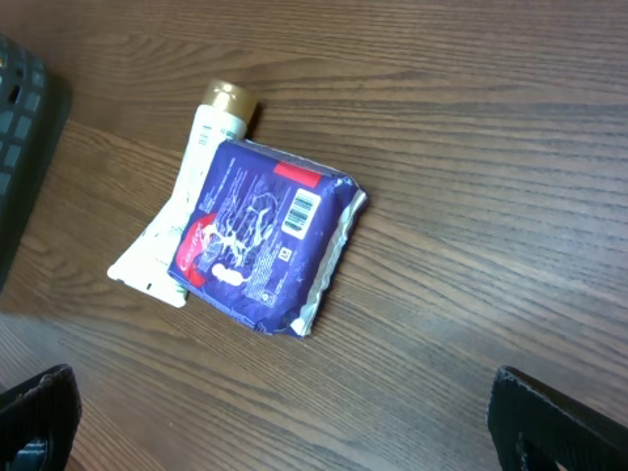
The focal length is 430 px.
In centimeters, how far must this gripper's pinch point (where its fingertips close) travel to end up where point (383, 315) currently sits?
24.0

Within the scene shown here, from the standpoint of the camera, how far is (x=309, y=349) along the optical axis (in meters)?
0.346

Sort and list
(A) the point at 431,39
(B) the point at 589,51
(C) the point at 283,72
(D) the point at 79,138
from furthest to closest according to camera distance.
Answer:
(D) the point at 79,138, (C) the point at 283,72, (A) the point at 431,39, (B) the point at 589,51

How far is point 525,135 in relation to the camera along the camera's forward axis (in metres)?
0.304

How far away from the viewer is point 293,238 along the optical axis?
0.985 ft

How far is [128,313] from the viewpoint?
436mm

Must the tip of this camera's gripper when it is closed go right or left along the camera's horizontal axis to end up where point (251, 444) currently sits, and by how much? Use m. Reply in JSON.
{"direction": "left", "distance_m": 0.045}

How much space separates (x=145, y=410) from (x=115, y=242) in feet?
0.598

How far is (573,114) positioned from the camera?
29.4cm

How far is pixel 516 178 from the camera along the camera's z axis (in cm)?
30.2

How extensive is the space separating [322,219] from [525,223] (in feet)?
0.446

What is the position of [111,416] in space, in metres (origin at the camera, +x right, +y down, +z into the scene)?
(-0.211, 0.189, 0.426)

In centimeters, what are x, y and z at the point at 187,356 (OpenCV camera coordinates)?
(-12.1, 11.5, 39.6)

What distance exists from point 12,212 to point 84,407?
26.7 centimetres

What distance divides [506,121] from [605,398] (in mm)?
187

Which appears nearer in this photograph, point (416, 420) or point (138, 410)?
point (416, 420)

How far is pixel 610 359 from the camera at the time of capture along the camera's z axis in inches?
10.47

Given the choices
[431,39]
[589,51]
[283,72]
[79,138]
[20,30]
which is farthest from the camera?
[20,30]

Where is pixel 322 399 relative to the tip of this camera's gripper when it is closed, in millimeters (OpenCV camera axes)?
(14, 95, 241)

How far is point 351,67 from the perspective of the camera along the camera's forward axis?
0.369 m

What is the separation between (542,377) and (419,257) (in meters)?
0.108

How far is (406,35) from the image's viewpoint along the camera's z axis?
1.155ft

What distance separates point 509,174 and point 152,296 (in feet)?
1.121

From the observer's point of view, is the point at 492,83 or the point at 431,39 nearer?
the point at 492,83

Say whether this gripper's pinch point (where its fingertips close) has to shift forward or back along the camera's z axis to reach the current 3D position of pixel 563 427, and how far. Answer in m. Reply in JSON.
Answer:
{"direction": "back", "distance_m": 0.021}

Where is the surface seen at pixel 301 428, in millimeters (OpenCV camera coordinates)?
(-11, 154, 339)
